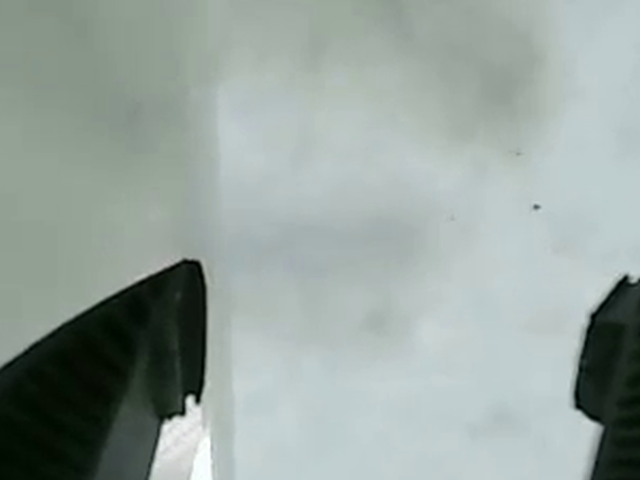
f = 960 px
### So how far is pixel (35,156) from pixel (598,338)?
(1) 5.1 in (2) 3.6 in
2

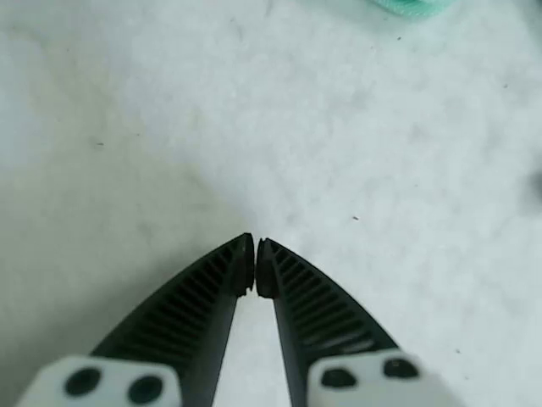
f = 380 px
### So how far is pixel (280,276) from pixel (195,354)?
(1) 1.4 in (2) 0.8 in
1

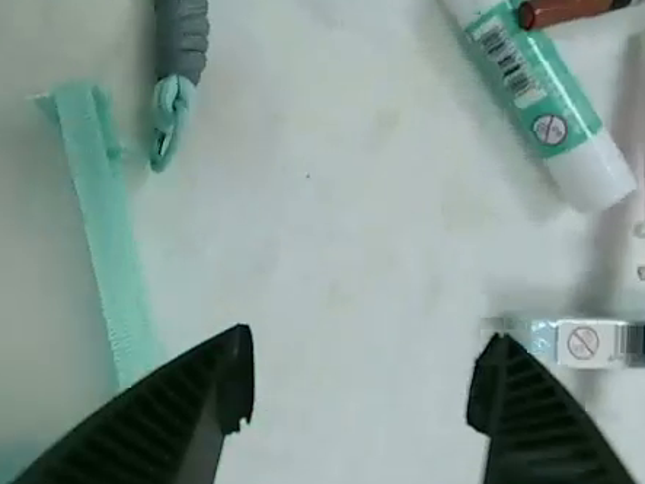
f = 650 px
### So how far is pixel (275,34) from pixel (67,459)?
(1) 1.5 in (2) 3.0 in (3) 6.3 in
3

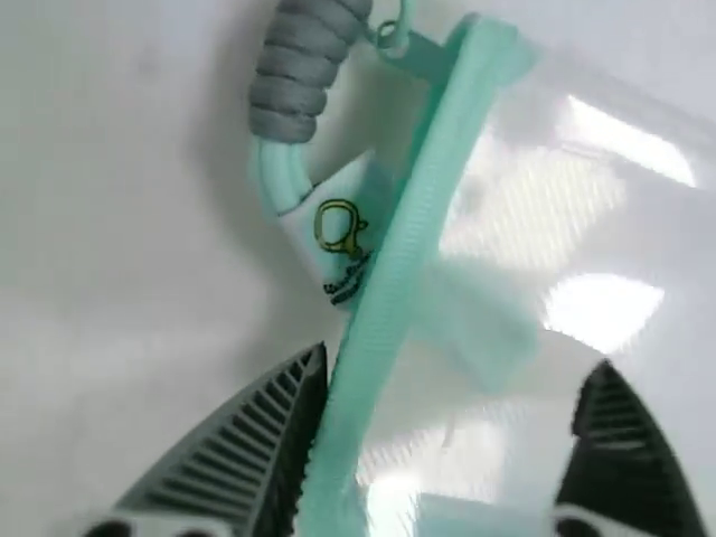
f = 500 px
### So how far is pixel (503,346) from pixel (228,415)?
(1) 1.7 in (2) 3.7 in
2

